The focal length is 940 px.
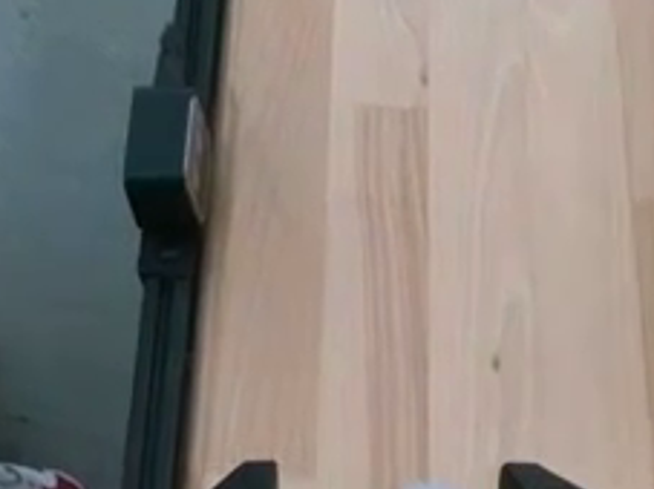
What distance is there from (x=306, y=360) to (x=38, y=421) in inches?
34.67

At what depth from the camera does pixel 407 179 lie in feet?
1.44

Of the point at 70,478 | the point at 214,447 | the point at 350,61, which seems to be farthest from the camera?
the point at 70,478

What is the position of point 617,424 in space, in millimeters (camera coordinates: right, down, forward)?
(122, 76, 392)

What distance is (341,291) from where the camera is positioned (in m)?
0.41

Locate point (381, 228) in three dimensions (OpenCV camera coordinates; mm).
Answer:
(24, -6, 427)

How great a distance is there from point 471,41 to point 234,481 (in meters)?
0.41

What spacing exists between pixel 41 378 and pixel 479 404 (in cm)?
93.1

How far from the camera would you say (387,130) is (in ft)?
1.47

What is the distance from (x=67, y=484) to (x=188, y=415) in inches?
31.55

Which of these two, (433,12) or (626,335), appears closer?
(626,335)

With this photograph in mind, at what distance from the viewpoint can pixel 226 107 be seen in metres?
0.45

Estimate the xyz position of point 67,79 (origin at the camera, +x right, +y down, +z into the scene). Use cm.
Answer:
(-38.3, -24.2, 141.0)

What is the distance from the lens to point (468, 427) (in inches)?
15.30

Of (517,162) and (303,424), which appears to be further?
(517,162)

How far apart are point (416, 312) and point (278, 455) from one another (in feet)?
0.29

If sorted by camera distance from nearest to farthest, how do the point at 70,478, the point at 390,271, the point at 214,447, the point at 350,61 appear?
the point at 214,447 < the point at 390,271 < the point at 350,61 < the point at 70,478

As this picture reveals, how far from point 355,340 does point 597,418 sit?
0.351ft

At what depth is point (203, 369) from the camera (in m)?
0.40

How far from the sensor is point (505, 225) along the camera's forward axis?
430 millimetres

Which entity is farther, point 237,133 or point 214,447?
point 237,133

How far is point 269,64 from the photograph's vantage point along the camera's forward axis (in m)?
0.46

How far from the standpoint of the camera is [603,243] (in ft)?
1.40
